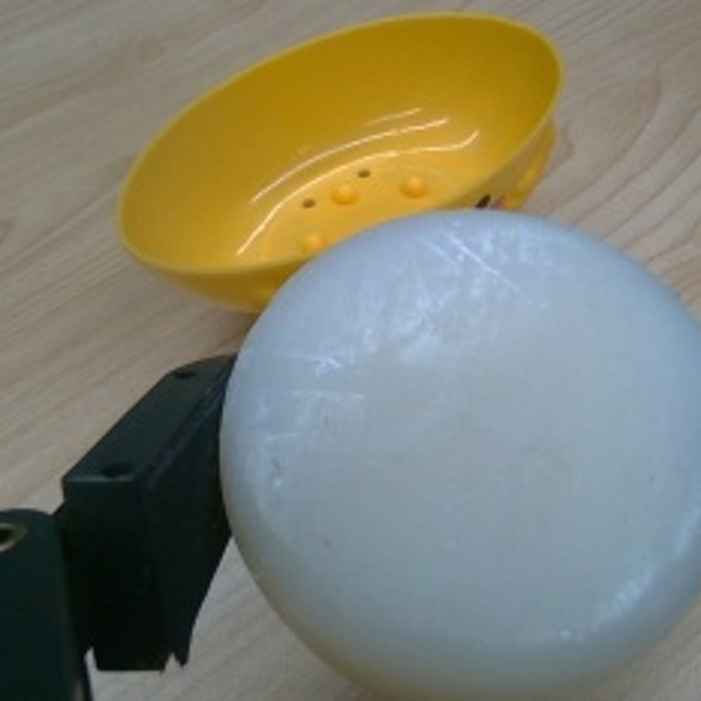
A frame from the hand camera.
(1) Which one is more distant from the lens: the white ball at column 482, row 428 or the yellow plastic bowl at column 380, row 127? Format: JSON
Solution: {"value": "yellow plastic bowl"}
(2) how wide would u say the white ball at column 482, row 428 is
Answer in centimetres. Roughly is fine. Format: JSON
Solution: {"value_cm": 6}
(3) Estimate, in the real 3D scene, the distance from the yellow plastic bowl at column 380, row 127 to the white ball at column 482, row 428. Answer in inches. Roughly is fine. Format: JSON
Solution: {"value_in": 6}
